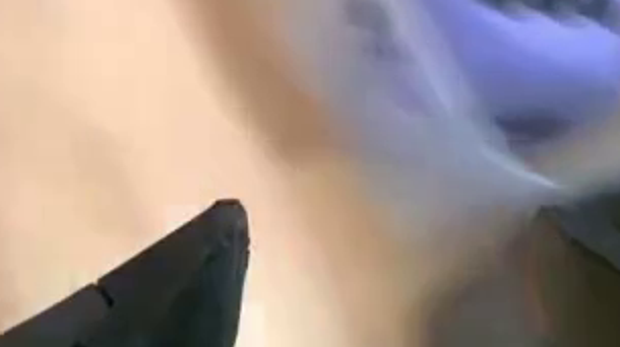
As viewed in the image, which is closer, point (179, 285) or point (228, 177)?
point (179, 285)

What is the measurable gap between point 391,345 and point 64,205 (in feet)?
0.399

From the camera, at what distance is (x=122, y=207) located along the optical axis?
22.8cm

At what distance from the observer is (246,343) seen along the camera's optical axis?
0.734ft

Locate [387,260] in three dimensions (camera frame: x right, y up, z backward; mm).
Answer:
(29, -32, -251)

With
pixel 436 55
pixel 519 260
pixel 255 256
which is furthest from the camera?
pixel 519 260

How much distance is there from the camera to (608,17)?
209mm

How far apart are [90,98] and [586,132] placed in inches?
7.14

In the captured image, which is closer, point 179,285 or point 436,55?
point 179,285

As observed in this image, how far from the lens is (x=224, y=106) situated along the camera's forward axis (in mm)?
254

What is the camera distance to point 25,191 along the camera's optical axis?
22.0 cm

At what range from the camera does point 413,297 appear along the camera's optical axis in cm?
24.9

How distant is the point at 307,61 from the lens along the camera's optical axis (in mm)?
273

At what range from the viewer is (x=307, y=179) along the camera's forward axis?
0.831 ft

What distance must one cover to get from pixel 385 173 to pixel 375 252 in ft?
0.098

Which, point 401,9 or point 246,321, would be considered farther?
point 246,321

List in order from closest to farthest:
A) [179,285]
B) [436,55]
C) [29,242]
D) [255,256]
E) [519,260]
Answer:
[179,285], [436,55], [29,242], [255,256], [519,260]

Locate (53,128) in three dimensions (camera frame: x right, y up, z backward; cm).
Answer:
(-8.8, 1.6, -23.0)

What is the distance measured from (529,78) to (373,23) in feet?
0.173

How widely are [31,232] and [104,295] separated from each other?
0.514 ft

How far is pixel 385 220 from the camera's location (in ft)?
0.842

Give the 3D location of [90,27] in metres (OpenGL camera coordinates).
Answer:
(-0.083, 0.056, -0.249)

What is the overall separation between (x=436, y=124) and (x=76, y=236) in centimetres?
12.1
